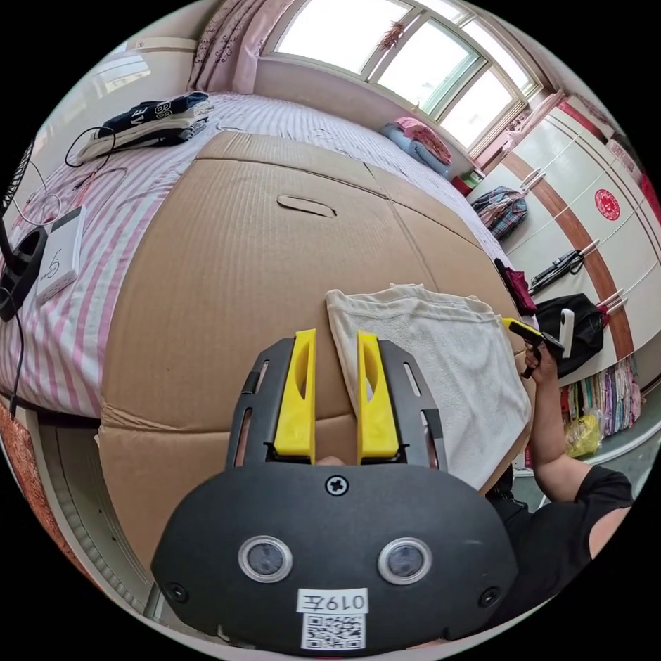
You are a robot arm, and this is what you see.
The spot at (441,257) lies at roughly 0.59 m from the camera.
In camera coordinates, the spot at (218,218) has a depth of 0.30 m.
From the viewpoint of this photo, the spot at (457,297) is 0.48 m away.
